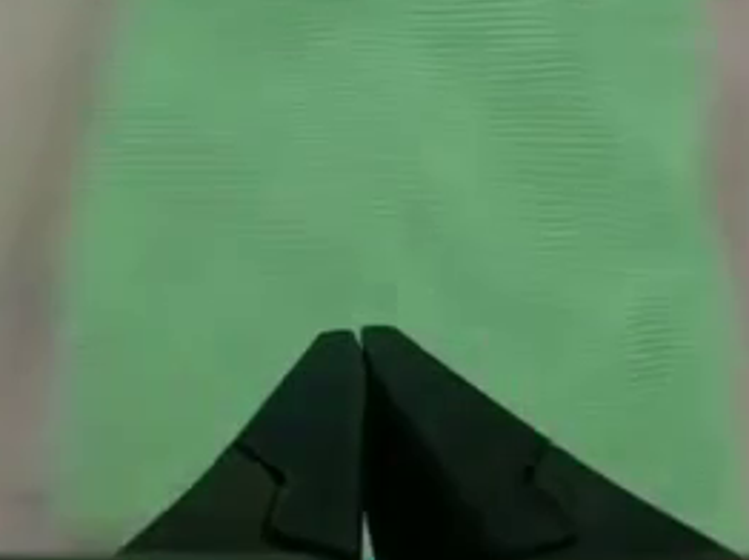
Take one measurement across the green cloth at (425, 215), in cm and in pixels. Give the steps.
Real size ≈ 13.0 cm
Edge pixels: (75, 215), (707, 215)
Size in the image = 707 − 75 = 632 px
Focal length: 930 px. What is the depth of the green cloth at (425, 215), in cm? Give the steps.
Distance = focal length × real size / size in the image = 930 × 13.0 / 632 = 19.1 cm
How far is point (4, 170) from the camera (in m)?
0.24
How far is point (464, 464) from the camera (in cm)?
7.1
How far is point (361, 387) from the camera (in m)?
0.09
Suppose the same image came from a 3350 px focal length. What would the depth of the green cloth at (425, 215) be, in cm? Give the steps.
Distance = focal length × real size / size in the image = 3350 × 13.0 / 632 = 68.9 cm
